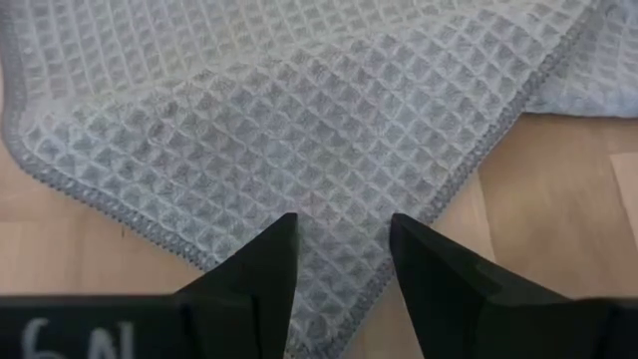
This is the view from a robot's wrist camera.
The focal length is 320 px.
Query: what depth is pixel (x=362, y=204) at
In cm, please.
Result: Roughly 11.1 cm.
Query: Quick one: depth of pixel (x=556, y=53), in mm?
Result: Roughly 114 mm.
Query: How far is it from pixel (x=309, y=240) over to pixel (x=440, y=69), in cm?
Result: Roughly 7.5 cm.
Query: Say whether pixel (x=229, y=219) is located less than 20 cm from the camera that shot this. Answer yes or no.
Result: Yes.
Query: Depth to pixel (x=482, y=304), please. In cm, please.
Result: Roughly 6.1 cm.
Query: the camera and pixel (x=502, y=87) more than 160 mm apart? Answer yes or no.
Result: No.
